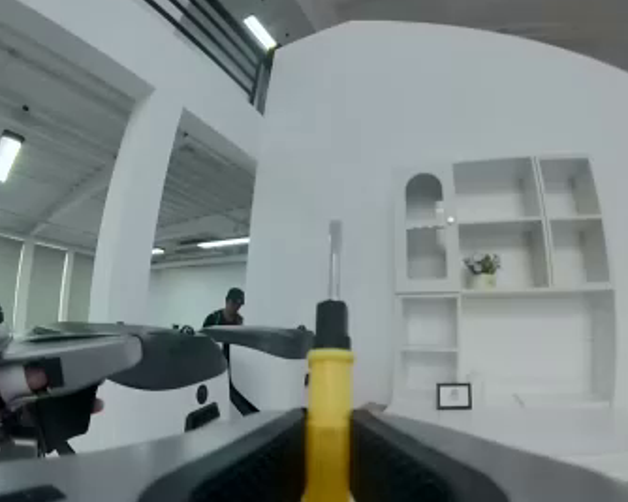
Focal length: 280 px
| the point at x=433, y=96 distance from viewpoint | 1.68 meters. |
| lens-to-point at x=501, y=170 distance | 1.26 meters. |
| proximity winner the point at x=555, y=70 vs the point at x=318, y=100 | The point at x=555, y=70. |
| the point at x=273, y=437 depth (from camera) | 0.08 meters. |
